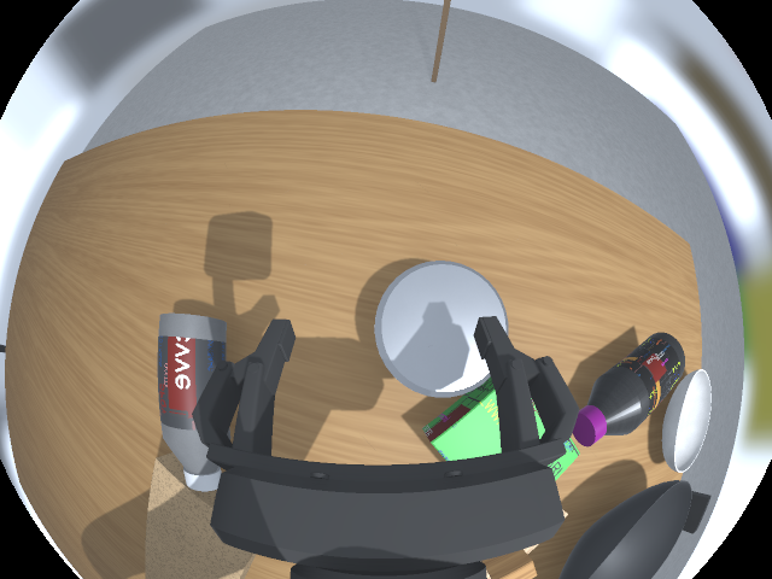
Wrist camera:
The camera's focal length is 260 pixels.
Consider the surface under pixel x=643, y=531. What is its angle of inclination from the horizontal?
45°

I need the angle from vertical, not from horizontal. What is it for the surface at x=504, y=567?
1°

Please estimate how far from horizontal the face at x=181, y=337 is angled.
24°

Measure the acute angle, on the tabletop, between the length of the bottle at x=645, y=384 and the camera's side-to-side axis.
16°

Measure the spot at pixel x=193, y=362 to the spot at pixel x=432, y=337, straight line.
14.9 cm

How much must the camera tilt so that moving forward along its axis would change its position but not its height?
75°

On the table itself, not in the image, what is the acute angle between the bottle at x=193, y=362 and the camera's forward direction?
7°

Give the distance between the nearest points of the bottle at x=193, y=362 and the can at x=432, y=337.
10.6 cm

